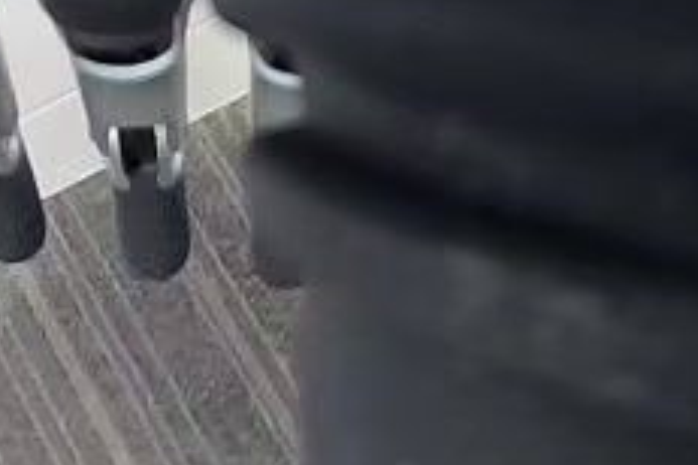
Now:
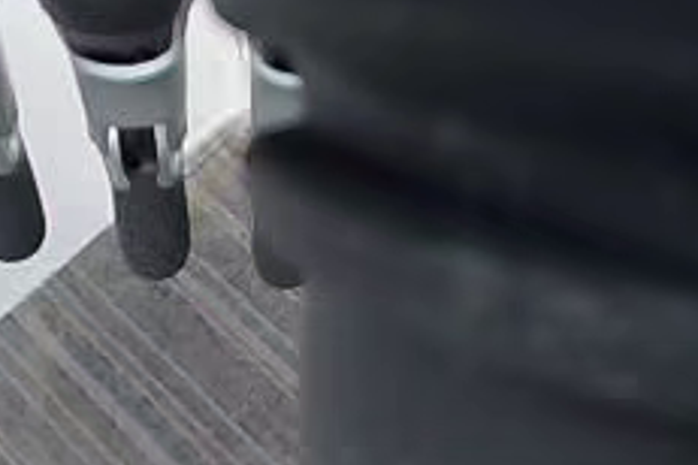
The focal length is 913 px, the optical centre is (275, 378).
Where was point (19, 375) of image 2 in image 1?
out of view
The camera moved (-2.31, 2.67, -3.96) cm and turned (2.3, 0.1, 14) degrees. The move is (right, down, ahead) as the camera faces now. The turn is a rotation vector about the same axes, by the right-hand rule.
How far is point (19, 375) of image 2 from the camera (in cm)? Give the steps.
In image 1: out of view, so can't triangulate
Estimated depth ≈ 73.2 cm
